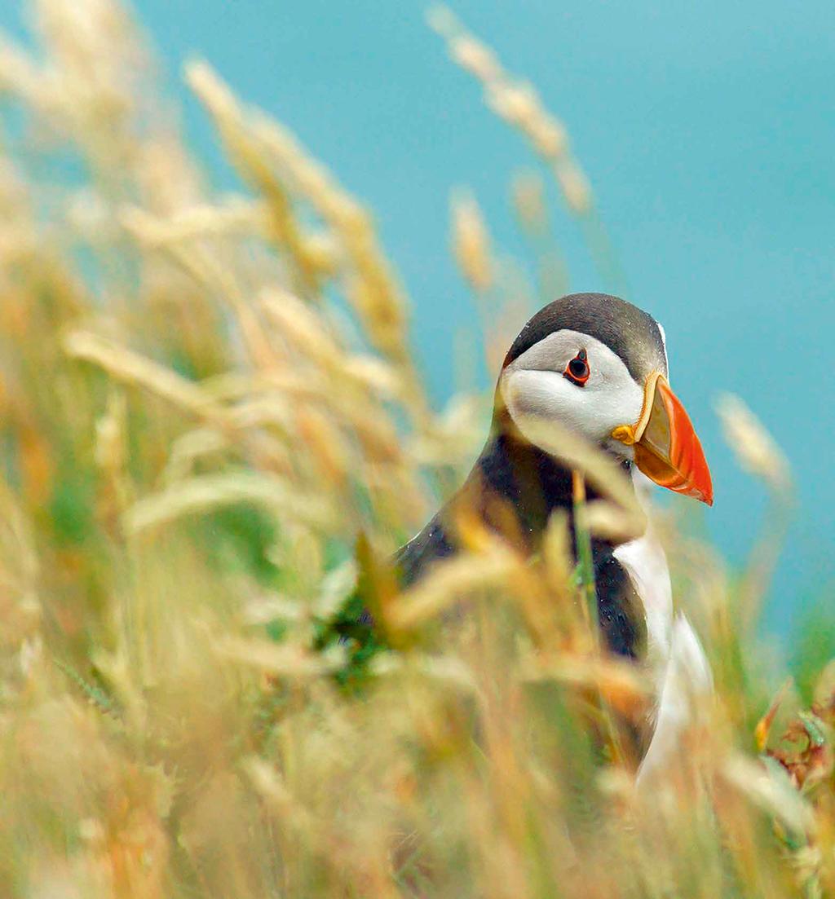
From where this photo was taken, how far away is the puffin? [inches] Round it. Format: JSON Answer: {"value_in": 28}
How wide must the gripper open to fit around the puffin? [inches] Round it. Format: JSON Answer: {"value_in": 4}
